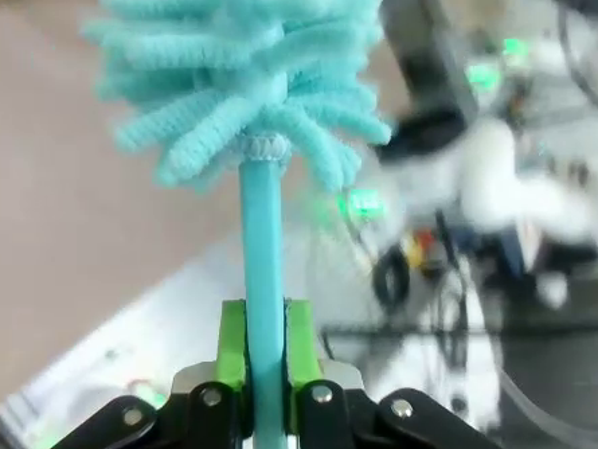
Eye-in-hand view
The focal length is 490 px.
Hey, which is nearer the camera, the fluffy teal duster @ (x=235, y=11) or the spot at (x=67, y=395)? fluffy teal duster @ (x=235, y=11)
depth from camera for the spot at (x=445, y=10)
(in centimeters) 180.2
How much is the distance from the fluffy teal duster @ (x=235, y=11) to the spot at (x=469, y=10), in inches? 90.5
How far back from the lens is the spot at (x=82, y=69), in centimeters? 56.2
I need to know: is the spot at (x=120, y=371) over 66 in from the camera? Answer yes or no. no
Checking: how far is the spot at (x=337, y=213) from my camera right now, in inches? 45.5
